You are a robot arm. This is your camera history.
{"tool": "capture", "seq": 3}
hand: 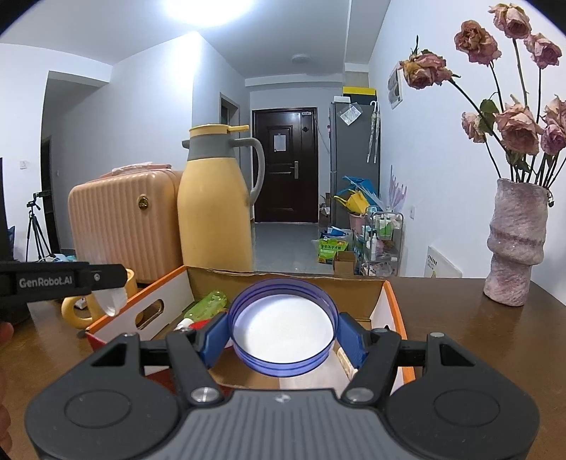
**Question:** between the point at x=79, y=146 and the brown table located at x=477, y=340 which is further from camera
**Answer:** The point at x=79, y=146

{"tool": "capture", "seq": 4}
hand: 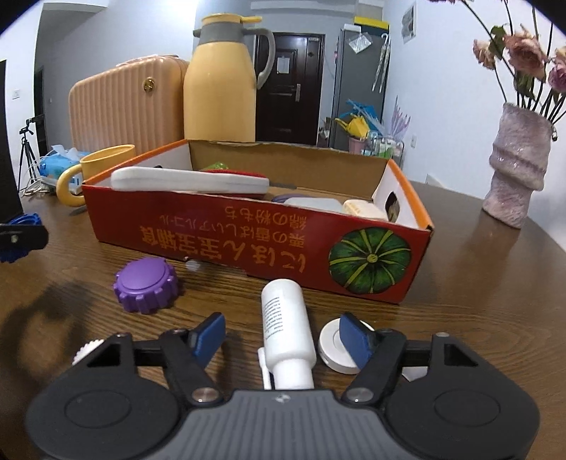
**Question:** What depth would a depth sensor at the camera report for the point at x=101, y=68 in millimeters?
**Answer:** About 1967 mm

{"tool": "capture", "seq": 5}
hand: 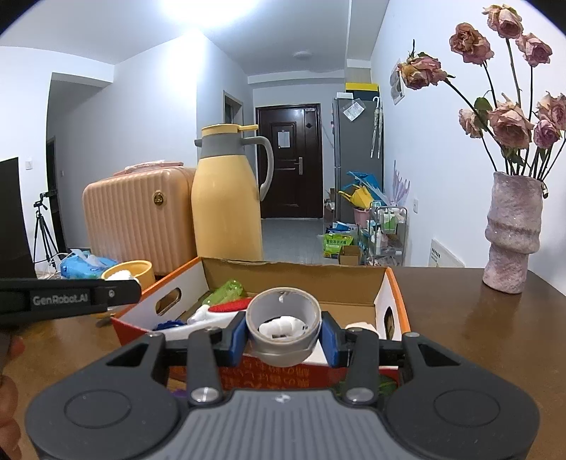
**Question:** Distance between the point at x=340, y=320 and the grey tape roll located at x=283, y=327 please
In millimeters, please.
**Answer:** About 258 mm

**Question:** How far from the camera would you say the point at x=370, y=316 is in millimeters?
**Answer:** About 382 mm

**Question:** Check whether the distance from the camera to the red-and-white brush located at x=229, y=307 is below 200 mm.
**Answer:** No

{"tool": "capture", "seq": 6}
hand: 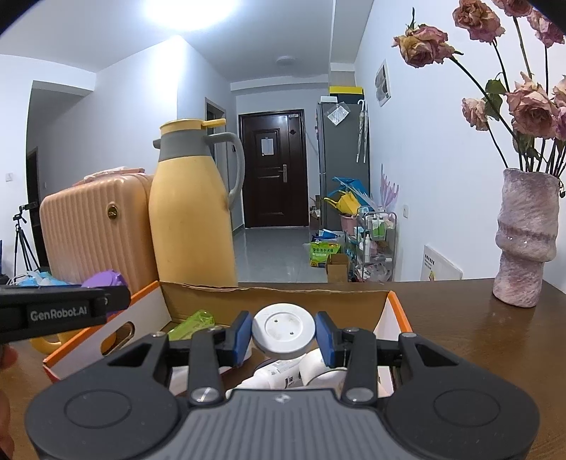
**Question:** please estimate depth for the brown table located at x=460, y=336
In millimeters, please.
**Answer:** About 297 mm

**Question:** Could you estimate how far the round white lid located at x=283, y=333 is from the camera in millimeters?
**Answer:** About 136 mm

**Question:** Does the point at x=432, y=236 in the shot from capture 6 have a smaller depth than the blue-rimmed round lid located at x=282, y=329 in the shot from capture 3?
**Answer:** No

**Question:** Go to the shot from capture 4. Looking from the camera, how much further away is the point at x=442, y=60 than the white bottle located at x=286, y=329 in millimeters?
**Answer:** About 813 mm

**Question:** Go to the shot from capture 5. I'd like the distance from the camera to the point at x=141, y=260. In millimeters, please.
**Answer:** About 521 mm

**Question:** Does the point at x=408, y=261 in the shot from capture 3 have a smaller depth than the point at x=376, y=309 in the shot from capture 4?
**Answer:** No

